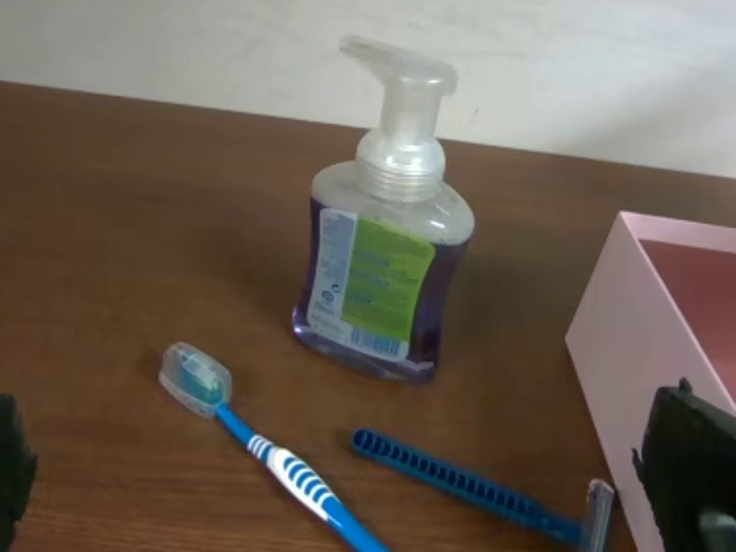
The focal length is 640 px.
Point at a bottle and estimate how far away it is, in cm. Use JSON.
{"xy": [393, 220], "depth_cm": 29.1}
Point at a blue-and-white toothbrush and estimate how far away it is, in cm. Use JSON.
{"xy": [193, 374], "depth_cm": 30.1}
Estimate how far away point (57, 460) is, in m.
0.272
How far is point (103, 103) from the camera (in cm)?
60.1
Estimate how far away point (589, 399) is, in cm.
34.0
